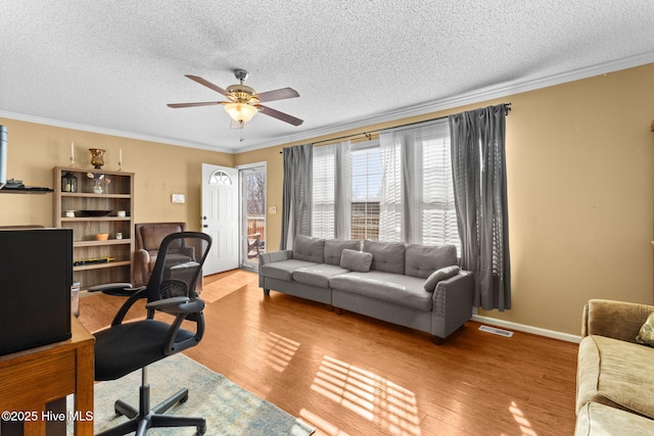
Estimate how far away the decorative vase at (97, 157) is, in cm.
459.8
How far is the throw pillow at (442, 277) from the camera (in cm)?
296.3
